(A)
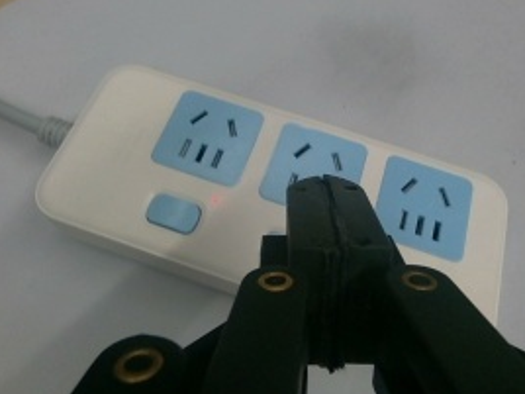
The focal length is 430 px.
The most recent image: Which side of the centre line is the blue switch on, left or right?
Left
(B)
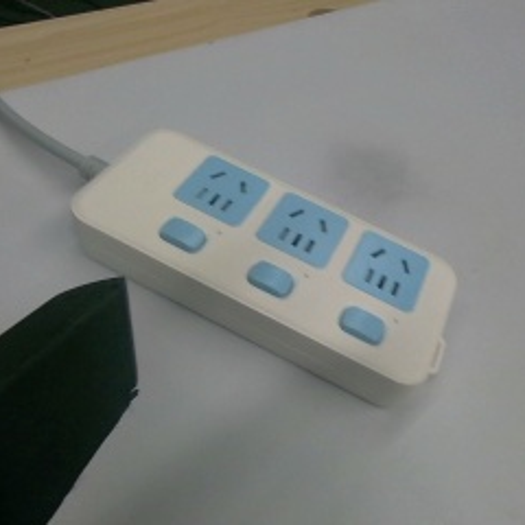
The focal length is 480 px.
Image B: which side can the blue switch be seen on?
Right
